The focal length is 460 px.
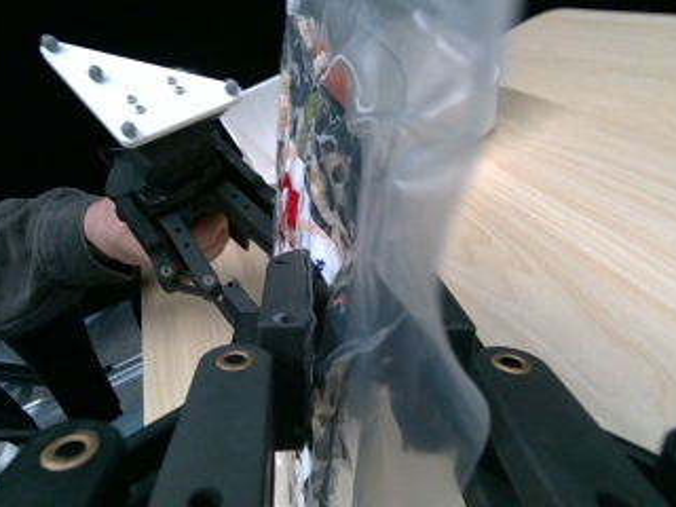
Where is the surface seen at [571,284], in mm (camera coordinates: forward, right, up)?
(268, 130, -17)

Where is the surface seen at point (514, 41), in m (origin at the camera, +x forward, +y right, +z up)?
(0.563, 0.209, 0.253)

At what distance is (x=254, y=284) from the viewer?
1.184 ft

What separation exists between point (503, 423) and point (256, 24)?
947mm

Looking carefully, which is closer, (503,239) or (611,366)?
(611,366)

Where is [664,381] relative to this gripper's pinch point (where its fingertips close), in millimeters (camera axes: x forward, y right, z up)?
(100, 143, -50)

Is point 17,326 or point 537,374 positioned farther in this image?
point 17,326

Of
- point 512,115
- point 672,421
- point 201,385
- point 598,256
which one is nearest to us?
point 201,385

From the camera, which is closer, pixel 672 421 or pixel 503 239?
pixel 672 421

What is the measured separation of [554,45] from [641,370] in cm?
42.0

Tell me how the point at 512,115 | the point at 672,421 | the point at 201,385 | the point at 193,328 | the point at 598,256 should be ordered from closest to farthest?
the point at 201,385 < the point at 672,421 < the point at 598,256 < the point at 193,328 < the point at 512,115

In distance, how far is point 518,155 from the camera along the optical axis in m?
0.38

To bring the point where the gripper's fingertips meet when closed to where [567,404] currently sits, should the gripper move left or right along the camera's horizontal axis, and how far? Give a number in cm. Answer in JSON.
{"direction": "right", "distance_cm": 3.1}

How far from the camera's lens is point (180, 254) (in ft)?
0.77

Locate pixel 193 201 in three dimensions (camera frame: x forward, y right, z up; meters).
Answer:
(0.252, -0.081, 0.029)

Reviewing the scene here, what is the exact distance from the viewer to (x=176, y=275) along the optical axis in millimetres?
232

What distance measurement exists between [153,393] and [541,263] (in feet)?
0.87

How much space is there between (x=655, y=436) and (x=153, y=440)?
0.21 metres

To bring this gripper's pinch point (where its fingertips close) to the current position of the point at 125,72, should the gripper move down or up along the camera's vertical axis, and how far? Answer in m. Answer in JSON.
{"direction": "up", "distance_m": 0.089}

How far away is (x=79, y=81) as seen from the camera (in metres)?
0.19

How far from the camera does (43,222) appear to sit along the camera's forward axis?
0.31m

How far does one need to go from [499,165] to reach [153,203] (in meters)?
0.27

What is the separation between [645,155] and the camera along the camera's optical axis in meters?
0.33

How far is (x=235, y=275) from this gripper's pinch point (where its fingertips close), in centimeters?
27.9

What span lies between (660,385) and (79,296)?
1.270 ft

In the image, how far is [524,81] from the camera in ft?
1.56

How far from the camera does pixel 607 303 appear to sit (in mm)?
251
